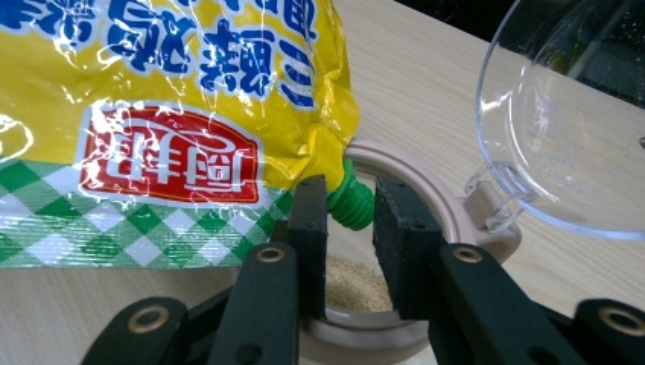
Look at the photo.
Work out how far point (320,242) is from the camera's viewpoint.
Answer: 7.5cm
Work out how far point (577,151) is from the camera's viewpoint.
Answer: 10.2cm
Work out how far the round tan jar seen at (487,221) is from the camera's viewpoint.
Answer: 11.3cm
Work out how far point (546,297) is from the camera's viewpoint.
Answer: 20.6cm
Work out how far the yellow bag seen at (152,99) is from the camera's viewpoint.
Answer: 9.7cm
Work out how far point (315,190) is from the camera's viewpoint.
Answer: 9.1cm
